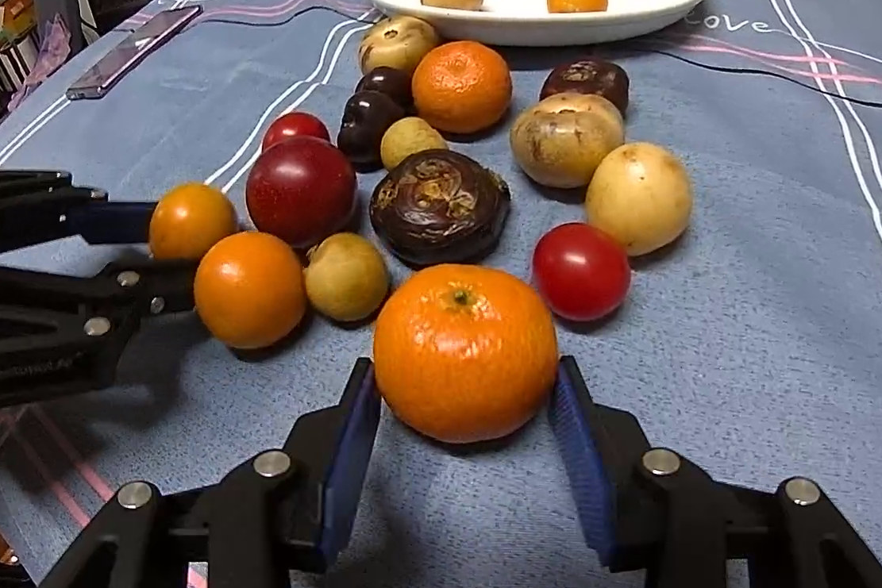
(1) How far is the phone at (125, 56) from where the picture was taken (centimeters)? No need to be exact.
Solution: Around 35 centimeters
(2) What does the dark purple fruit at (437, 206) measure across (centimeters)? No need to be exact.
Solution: Around 4 centimeters
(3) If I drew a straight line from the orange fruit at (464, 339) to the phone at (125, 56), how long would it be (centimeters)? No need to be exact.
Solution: Around 46 centimeters
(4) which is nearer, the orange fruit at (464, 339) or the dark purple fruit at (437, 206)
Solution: The orange fruit
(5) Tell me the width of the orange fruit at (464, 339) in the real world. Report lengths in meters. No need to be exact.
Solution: Around 0.04 meters
